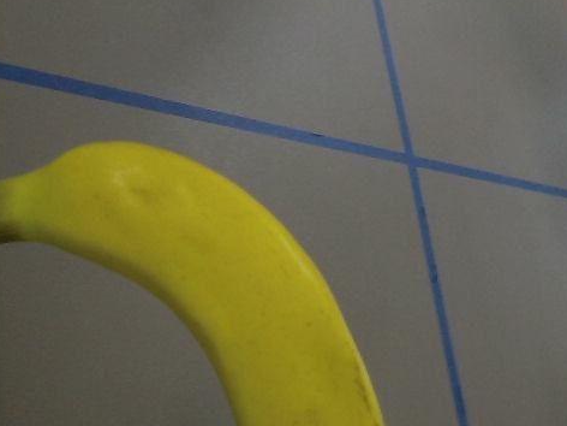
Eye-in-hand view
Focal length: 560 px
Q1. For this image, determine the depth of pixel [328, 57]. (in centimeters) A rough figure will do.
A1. ~46 centimeters

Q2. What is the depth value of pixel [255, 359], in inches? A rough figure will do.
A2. ~5 inches

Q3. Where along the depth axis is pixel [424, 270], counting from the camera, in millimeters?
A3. ~430 millimeters

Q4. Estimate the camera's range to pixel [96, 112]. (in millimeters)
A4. ~330 millimeters

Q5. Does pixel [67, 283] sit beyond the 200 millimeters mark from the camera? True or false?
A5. true

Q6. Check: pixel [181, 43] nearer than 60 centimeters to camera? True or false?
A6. true

